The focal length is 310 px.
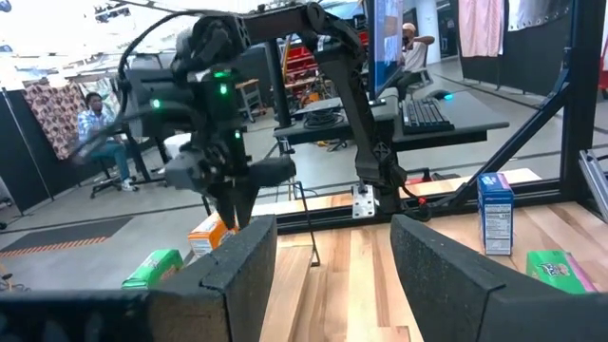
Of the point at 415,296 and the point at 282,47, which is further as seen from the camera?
the point at 282,47

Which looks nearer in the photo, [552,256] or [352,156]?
[552,256]

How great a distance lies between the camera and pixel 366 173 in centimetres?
65.5

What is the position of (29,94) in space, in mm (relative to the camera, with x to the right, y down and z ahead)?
(-4032, -1156, 4438)

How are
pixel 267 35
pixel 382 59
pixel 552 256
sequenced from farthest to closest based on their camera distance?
pixel 382 59 → pixel 267 35 → pixel 552 256

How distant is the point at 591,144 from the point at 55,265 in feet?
12.002

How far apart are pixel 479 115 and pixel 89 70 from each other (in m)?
5.870

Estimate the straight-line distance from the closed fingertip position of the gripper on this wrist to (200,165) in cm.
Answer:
30.4

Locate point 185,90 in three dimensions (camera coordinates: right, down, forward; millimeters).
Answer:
(-146, -100, 370)

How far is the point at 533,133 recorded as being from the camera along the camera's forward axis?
0.574m

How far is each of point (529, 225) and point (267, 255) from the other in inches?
25.58

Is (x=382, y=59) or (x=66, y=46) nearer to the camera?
(x=382, y=59)

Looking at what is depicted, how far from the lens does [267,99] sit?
599.5 centimetres

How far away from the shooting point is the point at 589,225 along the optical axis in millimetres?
537

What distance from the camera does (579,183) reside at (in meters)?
0.591

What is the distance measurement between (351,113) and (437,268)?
0.538m

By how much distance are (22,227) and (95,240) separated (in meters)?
1.722

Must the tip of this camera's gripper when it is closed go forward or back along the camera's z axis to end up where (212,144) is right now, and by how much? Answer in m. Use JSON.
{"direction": "forward", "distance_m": 0.283}

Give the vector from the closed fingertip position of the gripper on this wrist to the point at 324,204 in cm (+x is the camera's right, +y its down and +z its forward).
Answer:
(3.7, 6.3, 70.7)

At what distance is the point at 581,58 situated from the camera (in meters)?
0.521

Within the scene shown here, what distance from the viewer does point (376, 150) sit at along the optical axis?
63.0cm

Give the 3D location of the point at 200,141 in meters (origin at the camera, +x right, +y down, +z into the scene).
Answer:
(-0.133, -0.041, 0.387)

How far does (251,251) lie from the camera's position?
7.6 cm

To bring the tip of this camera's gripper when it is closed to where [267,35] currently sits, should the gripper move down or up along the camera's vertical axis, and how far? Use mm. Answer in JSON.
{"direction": "up", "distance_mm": 212}

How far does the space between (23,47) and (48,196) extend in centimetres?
224.4

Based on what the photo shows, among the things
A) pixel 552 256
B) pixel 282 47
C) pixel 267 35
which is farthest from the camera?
pixel 282 47

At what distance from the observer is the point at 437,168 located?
9.364ft
